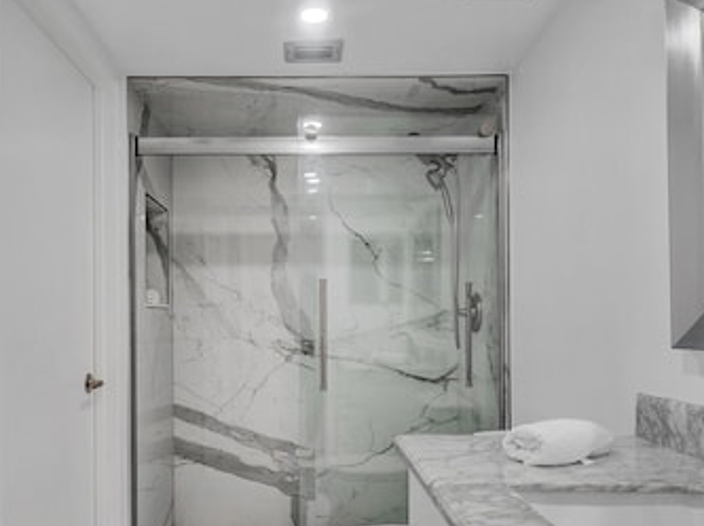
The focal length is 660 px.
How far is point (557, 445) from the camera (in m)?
1.317
